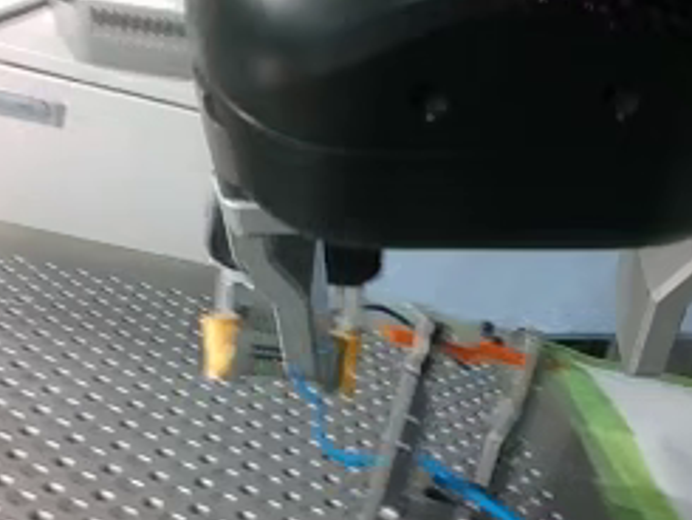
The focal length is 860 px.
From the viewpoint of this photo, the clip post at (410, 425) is 0.192 meters away.
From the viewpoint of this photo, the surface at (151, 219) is 1.116 meters away.
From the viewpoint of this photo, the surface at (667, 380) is 0.681 meters away.
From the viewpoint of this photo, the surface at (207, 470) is 0.402 meters away.
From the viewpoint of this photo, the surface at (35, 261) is 0.589 meters away.
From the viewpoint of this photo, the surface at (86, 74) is 1.051 meters away.
